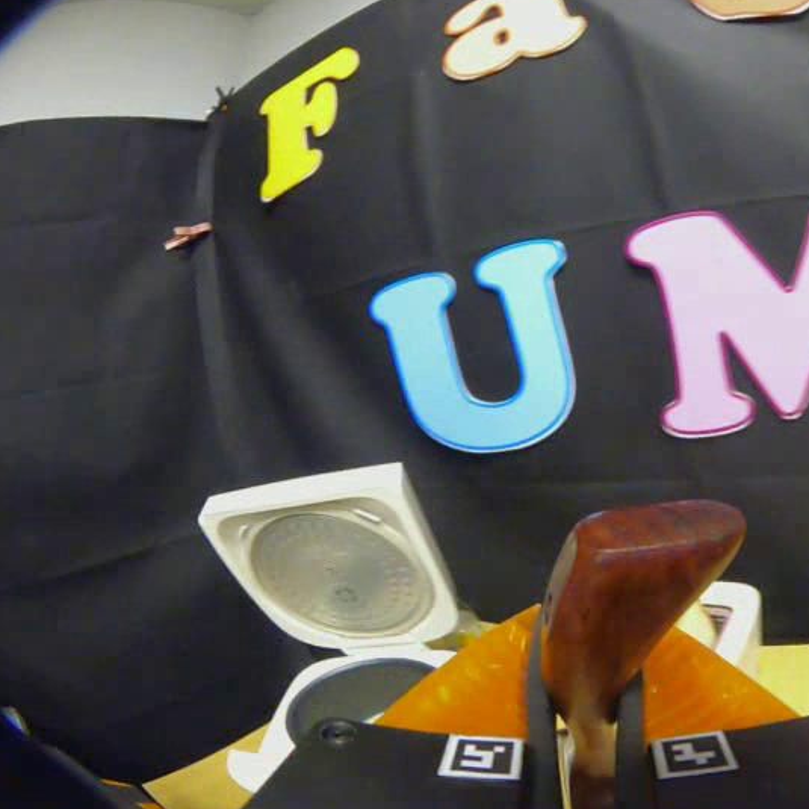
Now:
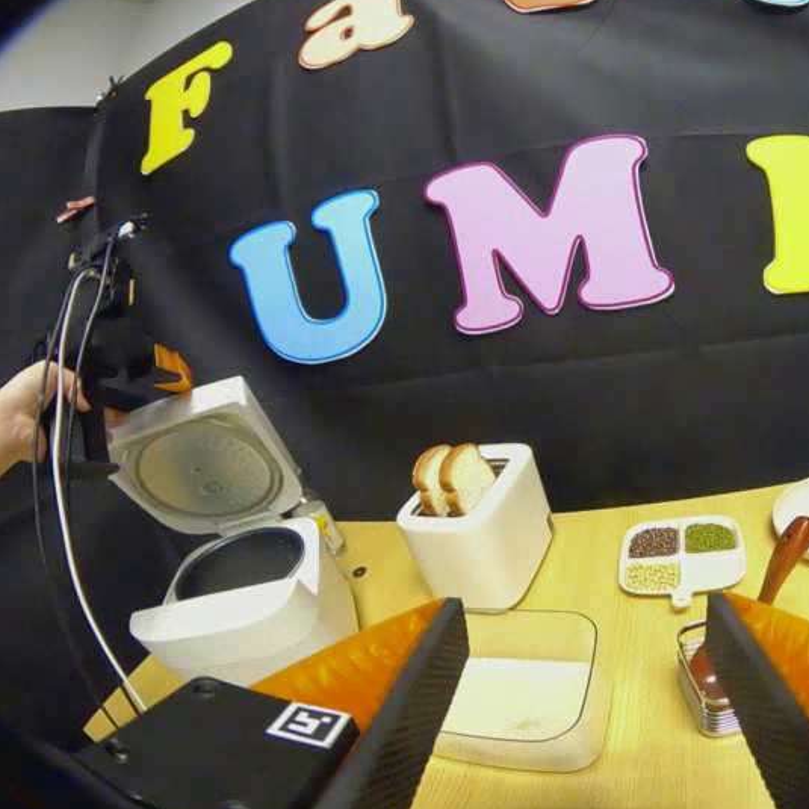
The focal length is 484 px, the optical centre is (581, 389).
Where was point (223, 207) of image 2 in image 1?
[361, 249]
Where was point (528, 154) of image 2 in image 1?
[763, 206]
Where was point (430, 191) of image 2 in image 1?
[634, 247]
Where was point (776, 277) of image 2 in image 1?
out of view
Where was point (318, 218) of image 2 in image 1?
[484, 272]
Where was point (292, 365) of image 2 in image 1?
[450, 451]
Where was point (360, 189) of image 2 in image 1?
[540, 239]
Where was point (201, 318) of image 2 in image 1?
[337, 383]
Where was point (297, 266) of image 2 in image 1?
[457, 332]
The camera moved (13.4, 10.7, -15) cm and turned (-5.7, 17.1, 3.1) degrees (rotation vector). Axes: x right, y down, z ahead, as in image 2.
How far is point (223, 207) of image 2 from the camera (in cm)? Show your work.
In image 1: (361, 249)
Lens distortion: too large to triangulate
Depth ≈ 65.3 cm
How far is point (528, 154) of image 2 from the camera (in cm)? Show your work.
In image 1: (763, 206)
Lens distortion: too large to triangulate
Depth ≈ 67.5 cm
